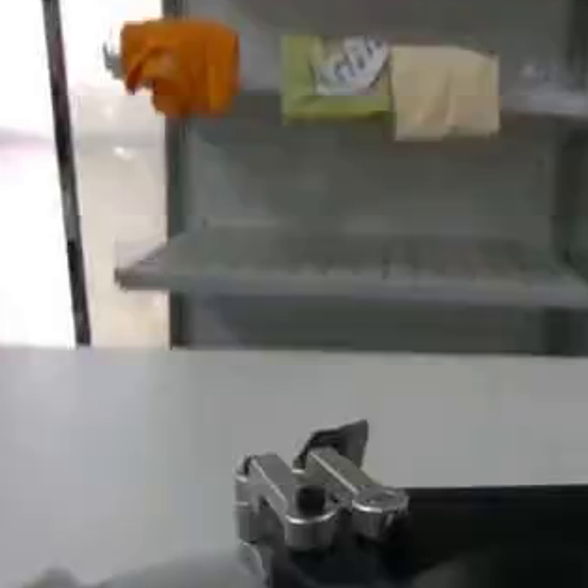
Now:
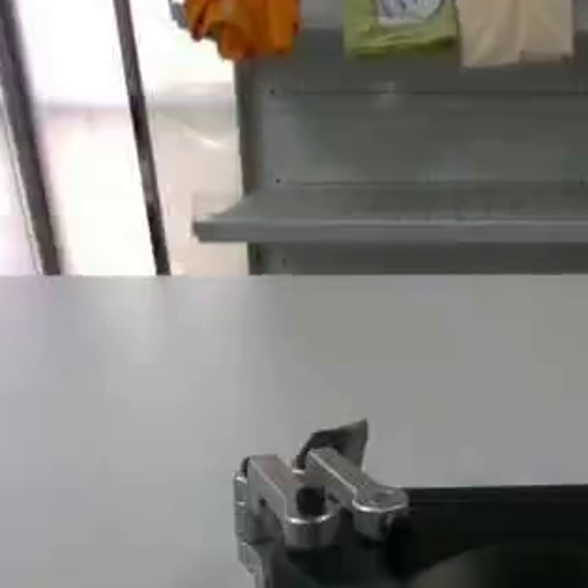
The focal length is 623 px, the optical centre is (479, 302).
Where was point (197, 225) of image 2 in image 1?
[120, 272]
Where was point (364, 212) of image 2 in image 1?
[292, 265]
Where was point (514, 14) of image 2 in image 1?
[445, 92]
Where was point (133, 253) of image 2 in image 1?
[41, 287]
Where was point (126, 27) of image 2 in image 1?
[61, 78]
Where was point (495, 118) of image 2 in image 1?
[423, 177]
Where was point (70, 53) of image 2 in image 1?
out of view
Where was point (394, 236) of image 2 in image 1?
[321, 292]
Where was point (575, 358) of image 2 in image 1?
[489, 444]
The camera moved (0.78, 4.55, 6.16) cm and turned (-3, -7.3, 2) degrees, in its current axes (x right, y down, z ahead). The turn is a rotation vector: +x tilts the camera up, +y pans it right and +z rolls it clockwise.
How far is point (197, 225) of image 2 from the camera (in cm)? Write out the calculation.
In image 1: (120, 272)
Lens distortion: small
Without the rotation = (120, 272) rotated by (3, 7.3, -2) degrees = (217, 253)
Shift in y = 253 - 225 = 28 px
Pixels from centre = 253 - 302 = -49 px
Depth = (focal length * move down - pixels from centre * move ahead) / shift = (623 * 4.55 - (-49) * 6.16) / 28 = (2834.65 - (-301.84)) / 28 = 3136.49 / 28 = 112.0 cm
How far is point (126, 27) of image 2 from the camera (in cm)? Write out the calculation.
In image 1: (61, 78)
Lens distortion: too large to triangulate
Depth ≈ 92.0 cm
